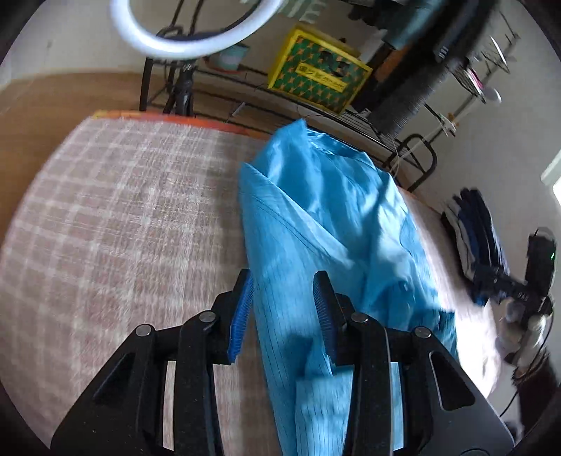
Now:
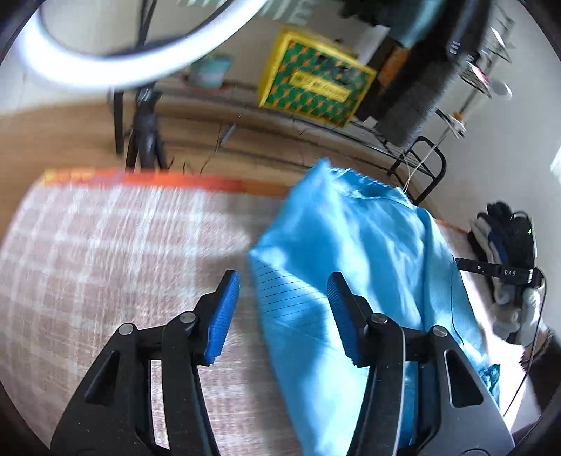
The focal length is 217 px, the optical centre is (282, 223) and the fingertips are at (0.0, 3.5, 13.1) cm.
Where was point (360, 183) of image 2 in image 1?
[334, 146]
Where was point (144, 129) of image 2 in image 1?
[183, 89]
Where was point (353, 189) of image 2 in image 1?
[327, 149]
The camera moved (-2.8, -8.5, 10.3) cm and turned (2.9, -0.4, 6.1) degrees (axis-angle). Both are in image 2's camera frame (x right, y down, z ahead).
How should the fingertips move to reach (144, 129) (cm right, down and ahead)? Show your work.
Match in image 1: (183, 89)
Lens distortion: too large to triangulate
Estimated depth: about 19.8 cm
Right of the camera: about -16.0 cm
Down from the camera: about -10.9 cm
From the fingertips = (right, down, depth) - fingertips = (-16.0, -10.9, 19.8) - (0.0, 3.5, 13.1) = (-16.0, -14.4, 6.7) cm
Between the fingers? no
